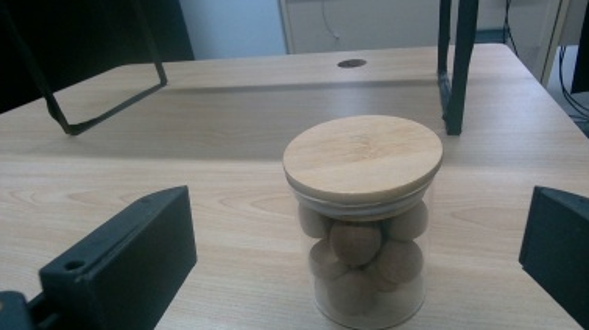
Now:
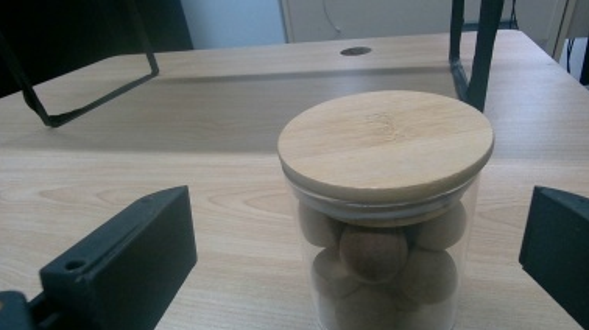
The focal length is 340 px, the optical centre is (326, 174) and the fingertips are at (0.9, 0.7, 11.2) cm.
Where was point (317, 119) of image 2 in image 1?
[313, 139]
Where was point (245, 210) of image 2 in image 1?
[252, 211]
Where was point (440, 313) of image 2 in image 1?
[410, 292]
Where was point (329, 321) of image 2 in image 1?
[323, 299]
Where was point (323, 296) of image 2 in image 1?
[318, 278]
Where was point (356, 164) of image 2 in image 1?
[340, 175]
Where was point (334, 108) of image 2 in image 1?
[327, 129]
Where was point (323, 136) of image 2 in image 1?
[317, 152]
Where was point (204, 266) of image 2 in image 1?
[219, 258]
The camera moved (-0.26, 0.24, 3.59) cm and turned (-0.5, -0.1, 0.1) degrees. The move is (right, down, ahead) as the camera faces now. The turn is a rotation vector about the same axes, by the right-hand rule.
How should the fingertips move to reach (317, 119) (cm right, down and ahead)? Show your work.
In image 1: (313, 139)
Lens distortion: small
With the camera's turn undone = (313, 139) rotated by (0.5, 0.1, -0.1) degrees = (314, 136)
Parallax in y = 136 - 119 = 17 px
Pixels from centre = 136 - 174 = -38 px
Depth = (focal length × move down - pixels from centre × move ahead) / parallax = (340 × 0.24 - (-38) × 3.59) / 17 = (81.6 - (-136.42)) / 17 = 218.02 / 17 = 12.8 cm
Right of the camera = (x - centre x) × depth / focal length = (317 - 326) × 12.8 / 340 = -0.3 cm
Down from the camera = (y - centre y) × depth / focal length = (119 - 174) × 12.8 / 340 = -2.1 cm
From the fingertips = (right, down, depth) - fingertips = (-0.3, -2.1, 12.8) - (0.9, 0.7, 11.2) = (-1.2, -2.8, 1.6) cm
If I closed now, would that point be between the fingertips? no
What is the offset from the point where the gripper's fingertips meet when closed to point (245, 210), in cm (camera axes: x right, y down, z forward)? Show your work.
In image 1: (252, 211)
Lens distortion: small
With the camera's turn undone = (252, 211) rotated by (0.5, 0.1, -0.1) degrees = (253, 208)
Parallax in x = 253 - 245 = 8 px, too small to triangulate
Depth by eye ≈ 22.2 cm
Right of the camera = (x - centre x) × depth / focal length = (245 - 326) × 22.2 / 340 = -5.3 cm
Down from the camera = (y - centre y) × depth / focal length = (210 - 174) × 22.2 / 340 = 2.4 cm
From the fingertips = (right, down, depth) - fingertips = (-5.3, 2.4, 22.2) - (0.9, 0.7, 11.2) = (-6.2, 1.7, 11.0) cm
If I closed now, would that point be between the fingertips? no
